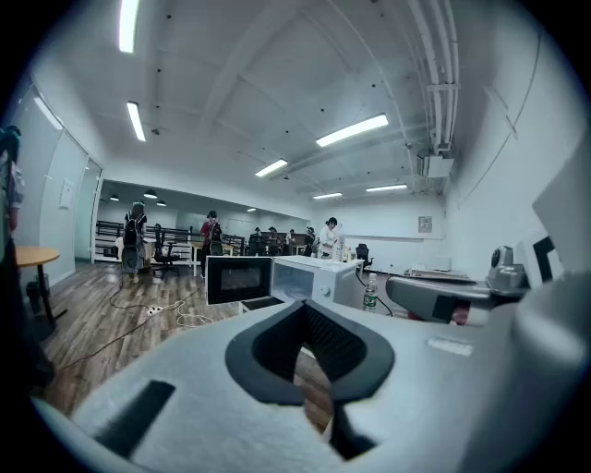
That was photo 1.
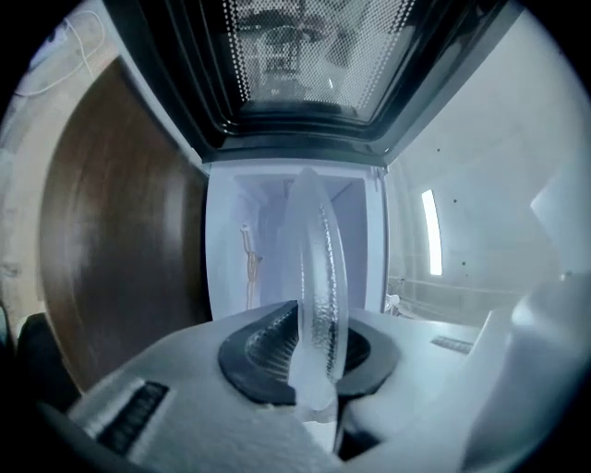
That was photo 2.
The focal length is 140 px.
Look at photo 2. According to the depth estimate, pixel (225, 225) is 0.163 m from the camera.
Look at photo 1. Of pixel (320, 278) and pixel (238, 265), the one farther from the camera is pixel (238, 265).
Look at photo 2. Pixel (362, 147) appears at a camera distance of 0.133 m.
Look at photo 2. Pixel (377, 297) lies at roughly 0.162 m from the camera.
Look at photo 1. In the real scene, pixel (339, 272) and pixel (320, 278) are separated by 0.084 m, point to point.
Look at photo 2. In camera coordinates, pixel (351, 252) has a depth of 0.193 m.
